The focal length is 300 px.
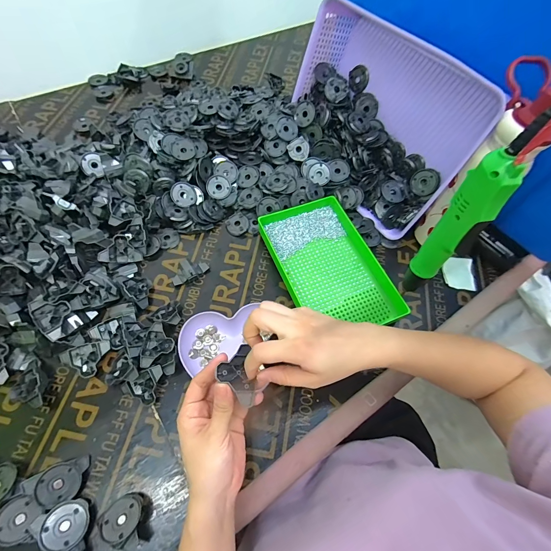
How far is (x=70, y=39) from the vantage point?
0.641 meters

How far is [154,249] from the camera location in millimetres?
506

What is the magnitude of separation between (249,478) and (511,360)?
0.337 meters

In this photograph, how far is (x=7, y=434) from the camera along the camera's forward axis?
374 mm

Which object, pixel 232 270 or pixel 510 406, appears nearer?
pixel 510 406

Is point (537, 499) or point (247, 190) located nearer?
point (537, 499)

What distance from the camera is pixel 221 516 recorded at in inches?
11.20

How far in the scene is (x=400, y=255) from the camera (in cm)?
53.3

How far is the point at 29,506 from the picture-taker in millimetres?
330

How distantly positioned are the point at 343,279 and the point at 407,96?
12.87 inches

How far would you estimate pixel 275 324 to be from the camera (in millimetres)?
293

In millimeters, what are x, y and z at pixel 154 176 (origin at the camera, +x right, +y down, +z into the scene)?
(-207, -170, 522)

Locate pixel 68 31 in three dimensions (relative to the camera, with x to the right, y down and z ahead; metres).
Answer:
(-0.426, -0.502, 0.631)

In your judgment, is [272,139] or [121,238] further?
[272,139]

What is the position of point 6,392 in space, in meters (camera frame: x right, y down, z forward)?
(-0.349, 0.151, 0.394)

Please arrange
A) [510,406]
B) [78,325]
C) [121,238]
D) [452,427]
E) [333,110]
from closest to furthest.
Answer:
[510,406], [78,325], [121,238], [333,110], [452,427]

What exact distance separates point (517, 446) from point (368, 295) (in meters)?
0.250

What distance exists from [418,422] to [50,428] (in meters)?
0.596

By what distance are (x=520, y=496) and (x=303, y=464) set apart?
0.213 metres

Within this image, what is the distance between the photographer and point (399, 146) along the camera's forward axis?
21.40 inches

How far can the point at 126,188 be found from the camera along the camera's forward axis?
51.6 cm

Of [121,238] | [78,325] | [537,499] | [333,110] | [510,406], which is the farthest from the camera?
[333,110]

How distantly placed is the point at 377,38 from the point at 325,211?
0.292m
